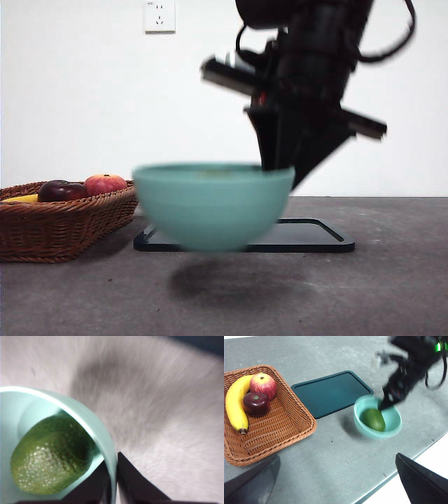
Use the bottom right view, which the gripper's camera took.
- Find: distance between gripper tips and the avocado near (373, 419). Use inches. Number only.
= 11.9
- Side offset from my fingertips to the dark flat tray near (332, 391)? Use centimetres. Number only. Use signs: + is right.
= -2.3
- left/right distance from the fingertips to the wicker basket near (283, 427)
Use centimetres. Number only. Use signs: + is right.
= -14.8
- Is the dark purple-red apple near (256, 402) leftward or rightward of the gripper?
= left
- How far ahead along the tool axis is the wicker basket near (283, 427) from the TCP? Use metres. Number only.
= 0.284
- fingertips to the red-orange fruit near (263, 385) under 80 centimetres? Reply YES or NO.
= YES
